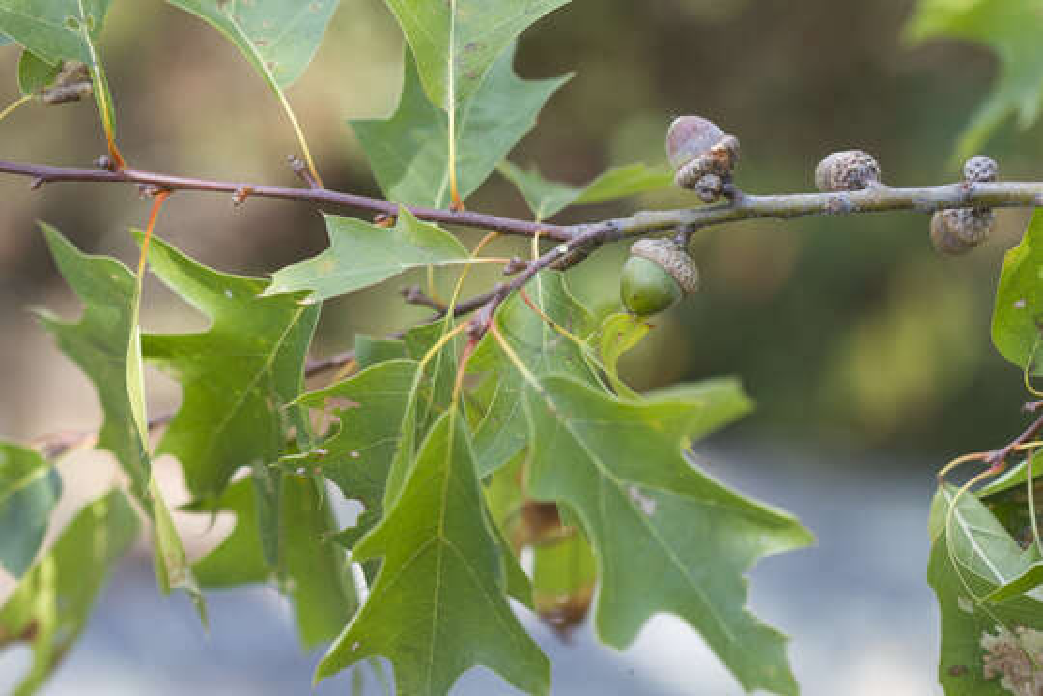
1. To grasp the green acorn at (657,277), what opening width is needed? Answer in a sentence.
For the green acorn at (657,277), the width is 1.4cm.
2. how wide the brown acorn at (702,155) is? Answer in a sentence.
The real width of the brown acorn at (702,155) is roughly 1.4cm.
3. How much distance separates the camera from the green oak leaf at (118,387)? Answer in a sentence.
Looking through the camera, the green oak leaf at (118,387) is about 36.2cm away.
